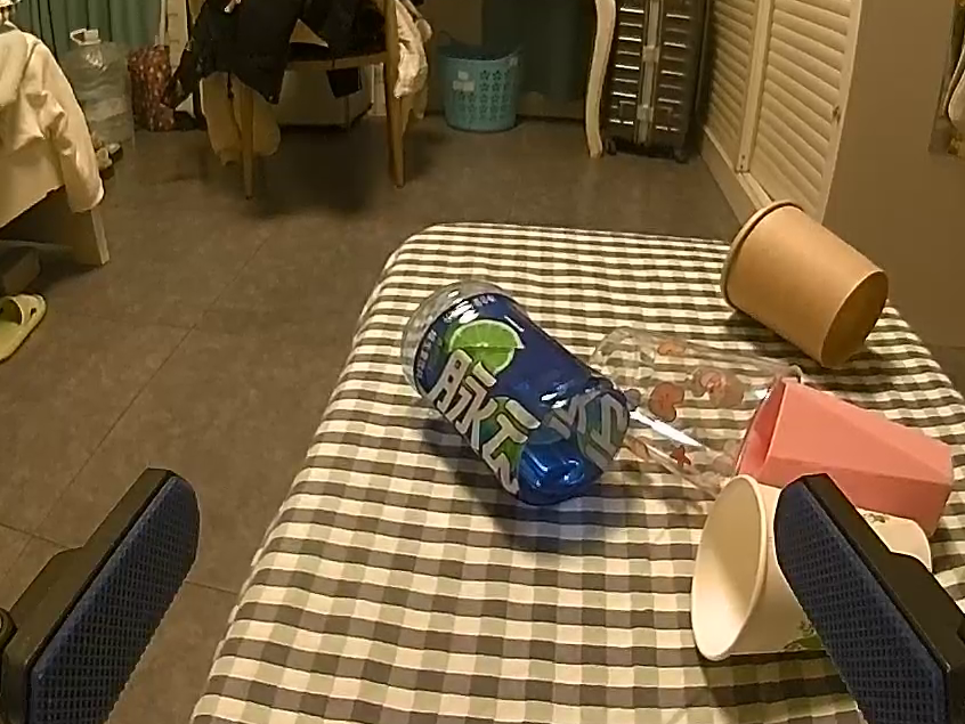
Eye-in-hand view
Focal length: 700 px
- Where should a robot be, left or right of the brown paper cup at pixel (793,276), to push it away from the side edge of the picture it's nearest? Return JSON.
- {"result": "right"}
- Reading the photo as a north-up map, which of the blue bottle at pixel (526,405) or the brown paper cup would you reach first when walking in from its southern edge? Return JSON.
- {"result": "the blue bottle"}
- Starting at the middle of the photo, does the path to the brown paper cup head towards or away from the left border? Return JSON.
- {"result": "away from"}
